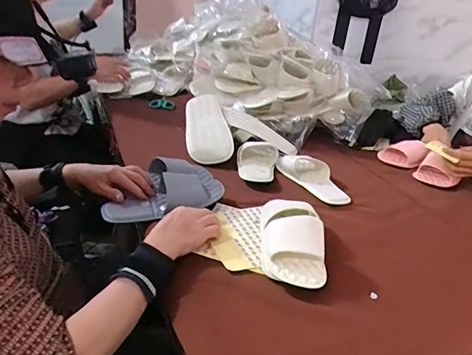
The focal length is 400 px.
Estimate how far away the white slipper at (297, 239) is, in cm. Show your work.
Edge pixels: (295, 200), (296, 286)
Real size across the view ≈ 14.6 cm
Size in pixels = √((296 − 295)² + (286 − 200)²) = 86 px
Depth = focal length × real size / size in pixels = 400 × 14.6 / 86 = 67.9 cm
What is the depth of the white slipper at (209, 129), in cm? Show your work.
Edge pixels: (209, 94), (209, 165)
Real size across the view ≈ 17.7 cm
Size in pixels = 165 − 94 = 71 px
Depth = focal length × real size / size in pixels = 400 × 17.7 / 71 = 99.7 cm
